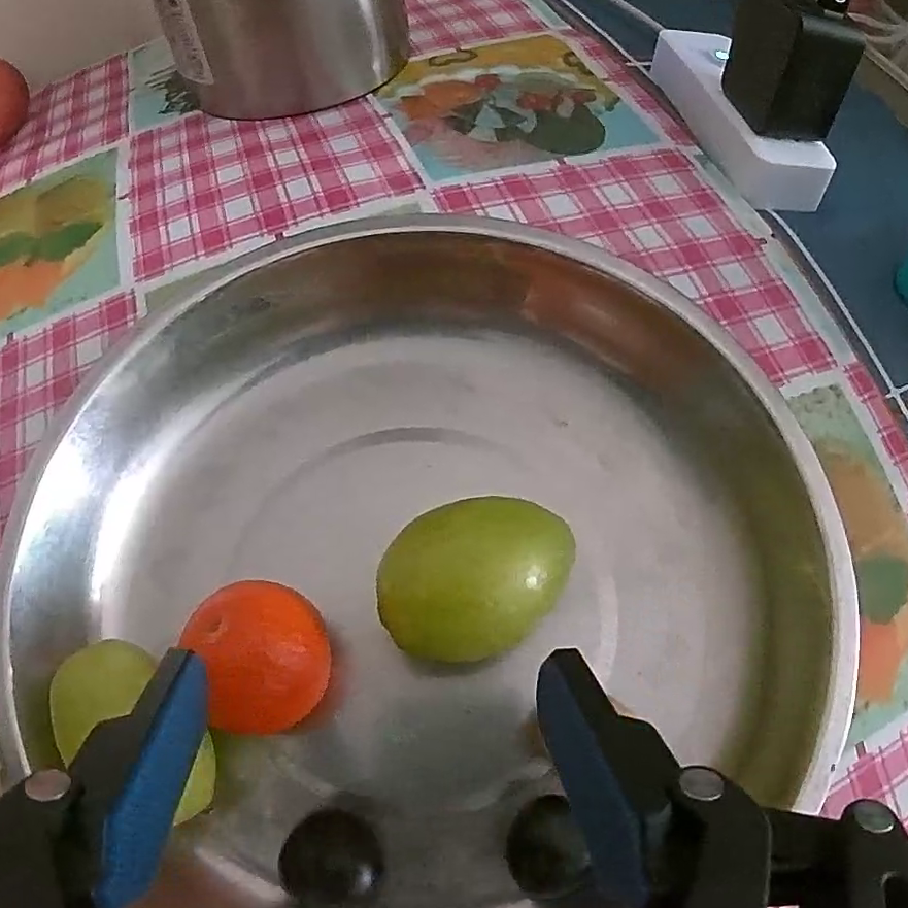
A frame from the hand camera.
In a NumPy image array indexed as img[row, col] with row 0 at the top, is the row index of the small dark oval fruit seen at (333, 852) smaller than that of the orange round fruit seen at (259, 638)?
No
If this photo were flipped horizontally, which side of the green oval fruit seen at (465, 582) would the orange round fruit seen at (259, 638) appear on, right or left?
Right
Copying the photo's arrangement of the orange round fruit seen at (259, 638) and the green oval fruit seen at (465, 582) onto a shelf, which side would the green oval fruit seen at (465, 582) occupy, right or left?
Right
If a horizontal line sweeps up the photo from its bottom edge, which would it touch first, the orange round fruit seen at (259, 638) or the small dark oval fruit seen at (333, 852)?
The small dark oval fruit
